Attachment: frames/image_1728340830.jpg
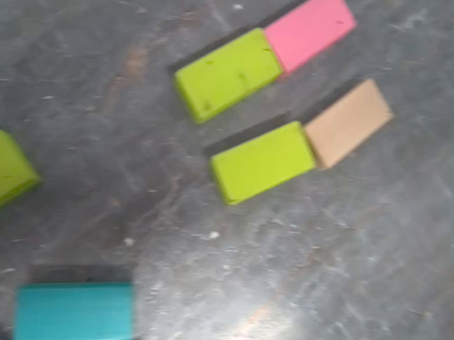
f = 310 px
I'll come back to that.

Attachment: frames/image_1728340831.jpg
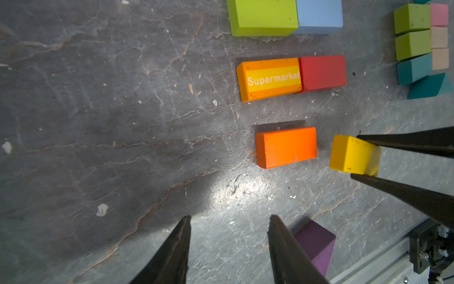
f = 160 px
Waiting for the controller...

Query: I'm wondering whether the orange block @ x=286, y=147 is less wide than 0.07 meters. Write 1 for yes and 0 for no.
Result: 1
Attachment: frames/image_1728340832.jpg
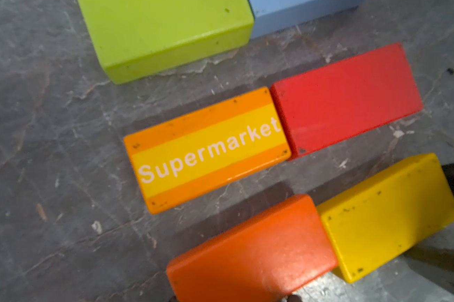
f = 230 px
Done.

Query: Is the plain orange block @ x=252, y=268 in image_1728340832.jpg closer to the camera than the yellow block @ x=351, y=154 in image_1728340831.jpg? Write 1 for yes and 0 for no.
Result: 1
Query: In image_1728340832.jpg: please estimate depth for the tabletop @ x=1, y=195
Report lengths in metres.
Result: 0.090
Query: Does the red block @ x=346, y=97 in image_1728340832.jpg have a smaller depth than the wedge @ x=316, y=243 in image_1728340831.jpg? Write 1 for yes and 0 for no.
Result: 1
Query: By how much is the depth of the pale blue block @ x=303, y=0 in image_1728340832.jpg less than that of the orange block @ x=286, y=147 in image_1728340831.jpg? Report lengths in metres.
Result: 0.048
